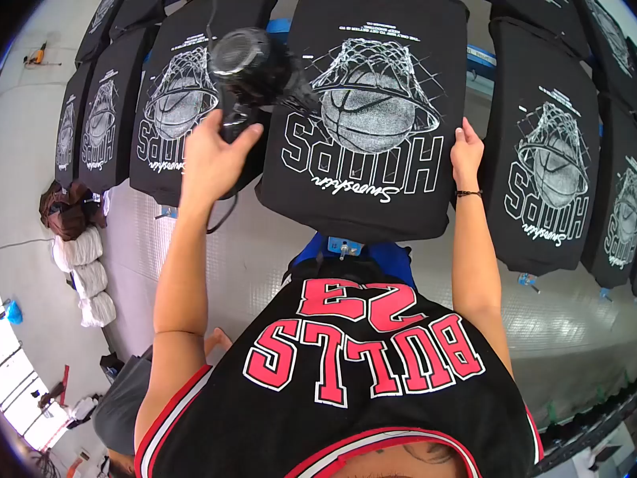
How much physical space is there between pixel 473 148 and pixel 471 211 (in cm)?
13.0

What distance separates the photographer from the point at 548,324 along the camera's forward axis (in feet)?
4.13

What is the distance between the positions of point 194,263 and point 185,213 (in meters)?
0.07

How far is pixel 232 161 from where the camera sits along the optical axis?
254 millimetres

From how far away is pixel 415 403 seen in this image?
0.513ft

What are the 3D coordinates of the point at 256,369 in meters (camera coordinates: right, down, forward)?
(-0.059, 0.121, 0.200)

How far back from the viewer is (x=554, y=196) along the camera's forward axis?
0.39 metres

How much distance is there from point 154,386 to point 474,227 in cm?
51.2

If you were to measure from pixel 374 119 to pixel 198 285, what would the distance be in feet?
1.43

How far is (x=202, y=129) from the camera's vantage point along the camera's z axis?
0.24 meters

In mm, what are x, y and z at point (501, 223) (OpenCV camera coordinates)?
(418, -37, 447)

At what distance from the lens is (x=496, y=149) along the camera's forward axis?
0.42 meters

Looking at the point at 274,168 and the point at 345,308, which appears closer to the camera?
the point at 345,308

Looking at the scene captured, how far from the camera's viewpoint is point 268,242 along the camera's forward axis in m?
1.63

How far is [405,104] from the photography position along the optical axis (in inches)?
16.66

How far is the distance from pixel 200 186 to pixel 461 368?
341 mm

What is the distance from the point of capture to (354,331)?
0.27 m

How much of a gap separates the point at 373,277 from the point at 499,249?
320 mm

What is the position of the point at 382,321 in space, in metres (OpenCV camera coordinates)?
(0.086, 0.113, 0.313)
